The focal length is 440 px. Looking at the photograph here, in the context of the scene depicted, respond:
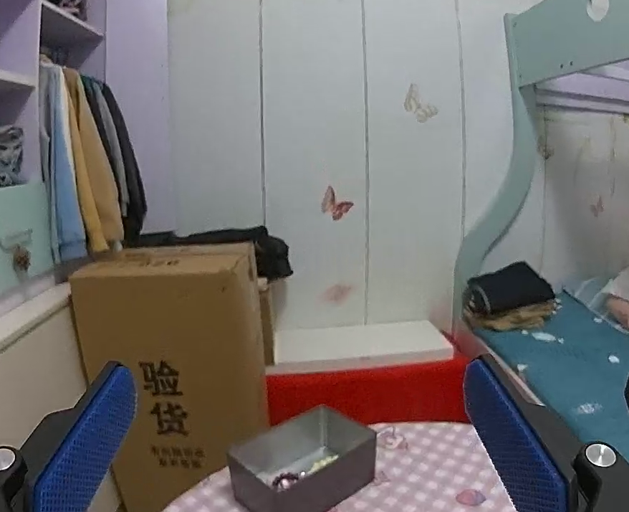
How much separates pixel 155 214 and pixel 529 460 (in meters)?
1.67

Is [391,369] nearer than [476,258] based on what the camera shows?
Yes

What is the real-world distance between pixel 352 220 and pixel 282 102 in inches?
21.09

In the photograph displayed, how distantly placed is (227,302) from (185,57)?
3.557ft

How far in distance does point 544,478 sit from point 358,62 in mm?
1735

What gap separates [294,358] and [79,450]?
4.875ft

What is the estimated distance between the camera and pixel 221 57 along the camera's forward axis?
5.148 ft

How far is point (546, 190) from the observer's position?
5.732 ft

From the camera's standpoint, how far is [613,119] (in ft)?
5.54

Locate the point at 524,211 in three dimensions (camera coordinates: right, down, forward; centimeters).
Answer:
(90.7, -19.0, 175.8)

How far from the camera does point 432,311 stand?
6.021 ft

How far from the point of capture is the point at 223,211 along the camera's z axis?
66.70 inches

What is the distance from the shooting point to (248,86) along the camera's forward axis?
1.60 meters

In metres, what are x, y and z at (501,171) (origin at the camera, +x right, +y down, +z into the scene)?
(0.787, -0.350, 1.726)

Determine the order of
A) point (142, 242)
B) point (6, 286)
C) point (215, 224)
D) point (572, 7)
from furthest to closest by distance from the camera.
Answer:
point (215, 224), point (142, 242), point (572, 7), point (6, 286)

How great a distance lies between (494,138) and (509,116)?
12.1cm

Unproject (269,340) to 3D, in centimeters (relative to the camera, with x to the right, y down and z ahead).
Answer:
(-15.1, 28.1, 145.6)

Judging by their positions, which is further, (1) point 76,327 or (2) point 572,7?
(2) point 572,7

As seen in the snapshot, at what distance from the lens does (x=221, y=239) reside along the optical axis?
1.46 meters

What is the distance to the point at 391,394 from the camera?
4.883 ft

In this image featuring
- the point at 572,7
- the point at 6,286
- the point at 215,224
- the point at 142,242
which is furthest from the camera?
the point at 215,224

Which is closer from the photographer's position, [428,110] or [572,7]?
[572,7]

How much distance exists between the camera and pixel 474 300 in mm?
1635
